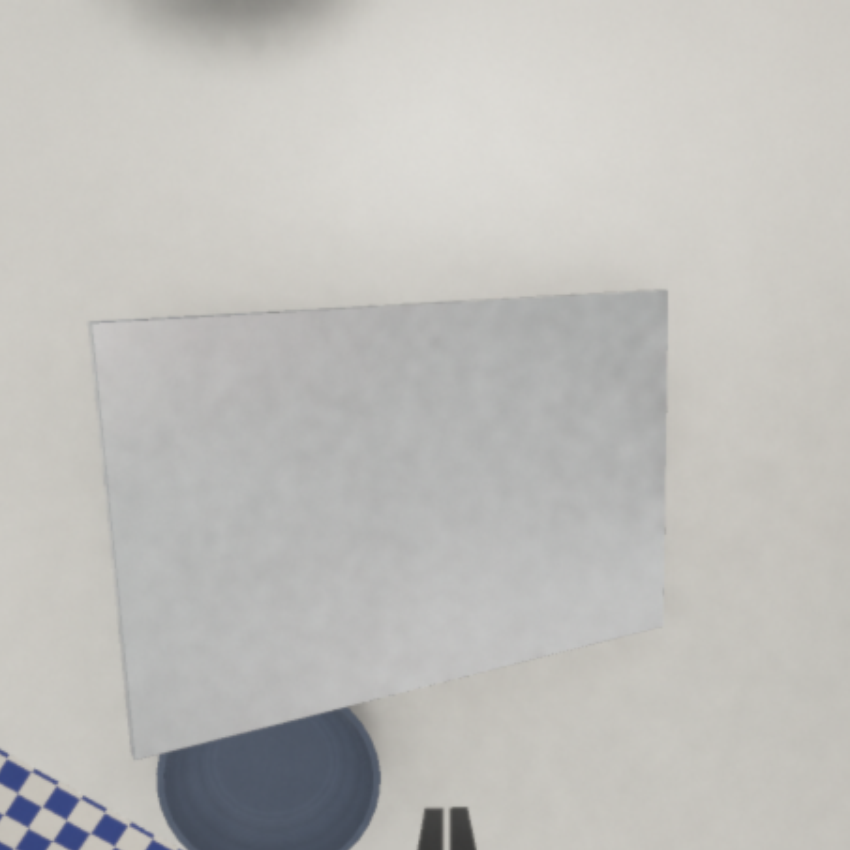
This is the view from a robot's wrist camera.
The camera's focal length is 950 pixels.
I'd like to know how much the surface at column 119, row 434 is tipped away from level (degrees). 24 degrees
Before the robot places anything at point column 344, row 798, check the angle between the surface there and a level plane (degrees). 41 degrees
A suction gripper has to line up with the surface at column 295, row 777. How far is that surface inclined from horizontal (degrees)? 0 degrees
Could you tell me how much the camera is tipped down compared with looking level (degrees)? 80 degrees
